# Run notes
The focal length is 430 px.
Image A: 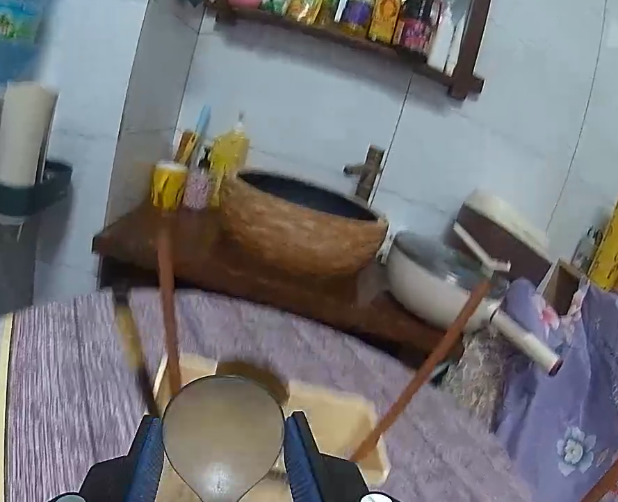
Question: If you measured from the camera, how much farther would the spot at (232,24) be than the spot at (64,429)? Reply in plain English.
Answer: From the camera, the spot at (232,24) is more distant than the spot at (64,429) by 729 millimetres.

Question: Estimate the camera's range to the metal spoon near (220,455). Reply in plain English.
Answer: From the look of it, the metal spoon near (220,455) is 102 millimetres from the camera.

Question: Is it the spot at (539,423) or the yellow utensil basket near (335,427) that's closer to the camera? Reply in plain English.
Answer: In the depth comparison of the spot at (539,423) and the yellow utensil basket near (335,427), the closer one is the yellow utensil basket near (335,427).

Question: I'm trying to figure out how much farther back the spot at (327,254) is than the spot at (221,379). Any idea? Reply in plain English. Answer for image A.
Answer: Along the optical axis, the spot at (327,254) is offset behind the spot at (221,379) by 707 millimetres.

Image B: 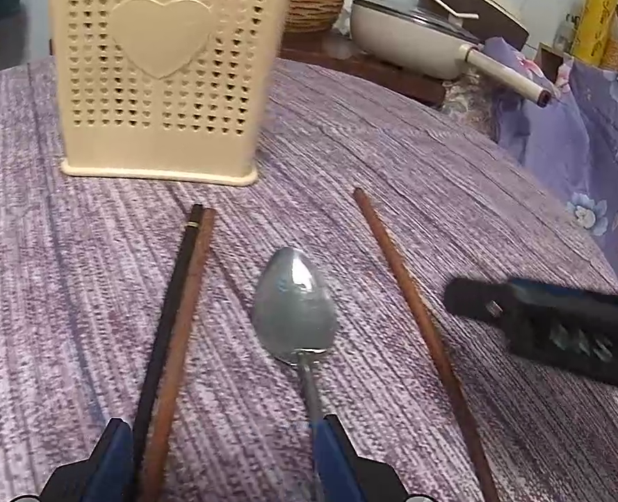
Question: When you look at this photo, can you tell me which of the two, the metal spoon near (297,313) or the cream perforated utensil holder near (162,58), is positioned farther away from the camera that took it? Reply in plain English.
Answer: In this photo, of the metal spoon near (297,313) and the cream perforated utensil holder near (162,58), the more distant one is the cream perforated utensil holder.

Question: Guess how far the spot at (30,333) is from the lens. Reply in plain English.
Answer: From the lens, the spot at (30,333) is about 146 millimetres away.

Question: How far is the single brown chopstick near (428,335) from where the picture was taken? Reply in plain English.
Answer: The single brown chopstick near (428,335) appears at a camera distance of 204 millimetres.

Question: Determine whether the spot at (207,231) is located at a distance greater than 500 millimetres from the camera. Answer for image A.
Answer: Yes.

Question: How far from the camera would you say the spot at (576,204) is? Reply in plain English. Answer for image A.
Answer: From the look of it, the spot at (576,204) is 1222 millimetres from the camera.

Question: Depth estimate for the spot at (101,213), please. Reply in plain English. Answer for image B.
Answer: The spot at (101,213) is at a depth of 220 millimetres.

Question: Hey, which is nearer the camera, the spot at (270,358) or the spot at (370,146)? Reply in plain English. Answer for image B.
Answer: Between the spot at (270,358) and the spot at (370,146), the one that comes first in depth is the spot at (270,358).

